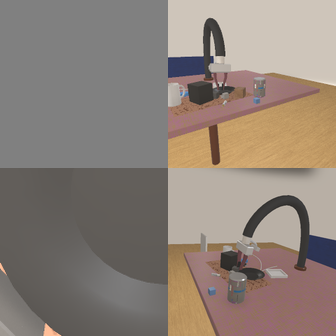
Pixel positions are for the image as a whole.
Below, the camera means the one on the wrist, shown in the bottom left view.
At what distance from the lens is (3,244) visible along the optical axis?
5.44 inches

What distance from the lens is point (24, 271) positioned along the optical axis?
0.145 metres

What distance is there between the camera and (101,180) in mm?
147

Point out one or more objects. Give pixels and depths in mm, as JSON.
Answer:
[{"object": "plate", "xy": [148, 196], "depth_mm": 150}]

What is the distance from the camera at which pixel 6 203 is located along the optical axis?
0.134 m
